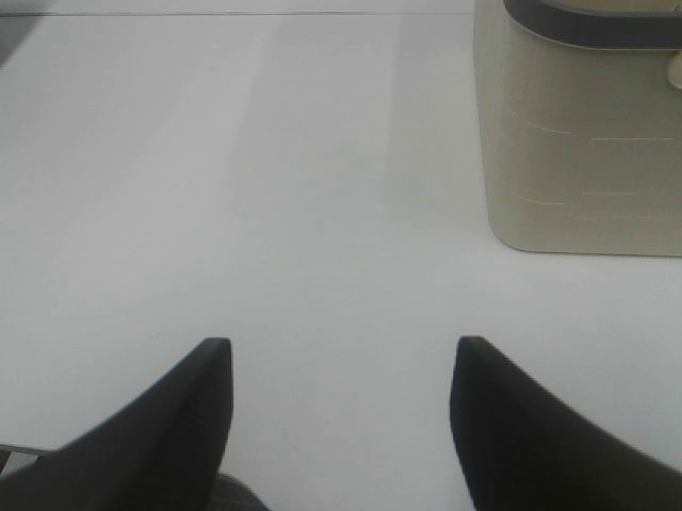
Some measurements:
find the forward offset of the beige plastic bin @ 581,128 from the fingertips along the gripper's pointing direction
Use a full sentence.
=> Looking down the gripper's axis, the fingertips are behind the beige plastic bin @ 581,128 by 8.6 in.
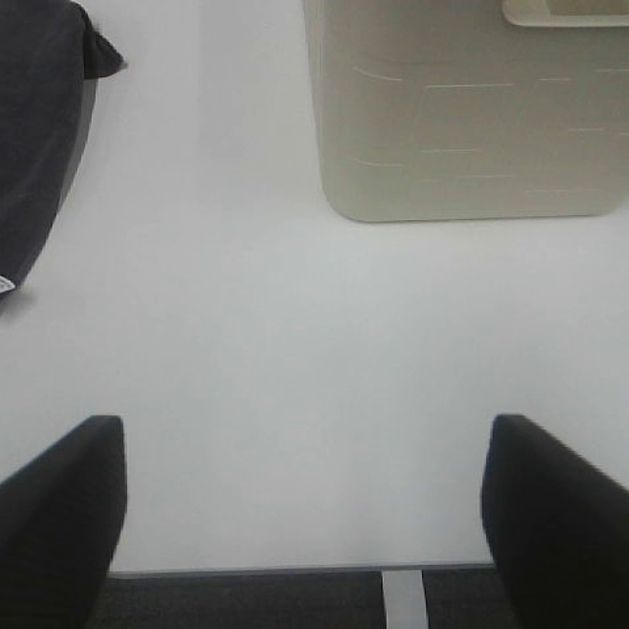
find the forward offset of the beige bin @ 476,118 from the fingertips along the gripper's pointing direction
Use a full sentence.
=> Looking down the gripper's axis, the fingertips are behind the beige bin @ 476,118 by 10.5 in.
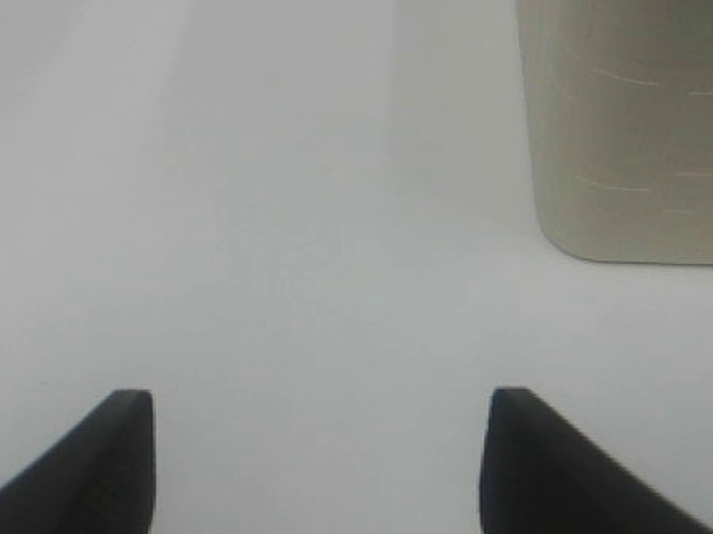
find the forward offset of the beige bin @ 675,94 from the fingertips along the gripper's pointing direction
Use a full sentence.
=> Looking down the gripper's axis, the fingertips are behind the beige bin @ 675,94 by 8.8 in.
